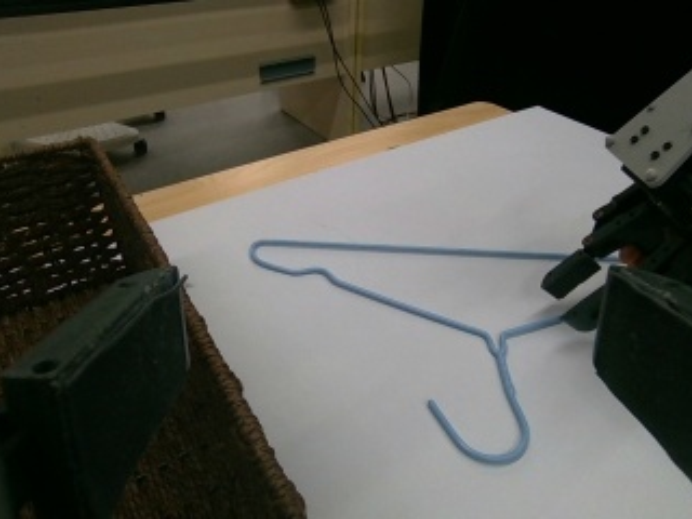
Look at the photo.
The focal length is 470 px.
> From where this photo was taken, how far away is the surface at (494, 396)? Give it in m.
0.305 m
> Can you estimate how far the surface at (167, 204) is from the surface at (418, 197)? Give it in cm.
26.9 cm
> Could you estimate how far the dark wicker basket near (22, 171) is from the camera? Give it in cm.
30.7 cm
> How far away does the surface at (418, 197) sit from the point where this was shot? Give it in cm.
49.5 cm
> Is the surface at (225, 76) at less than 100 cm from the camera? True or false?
false
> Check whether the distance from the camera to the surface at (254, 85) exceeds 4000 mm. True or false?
false
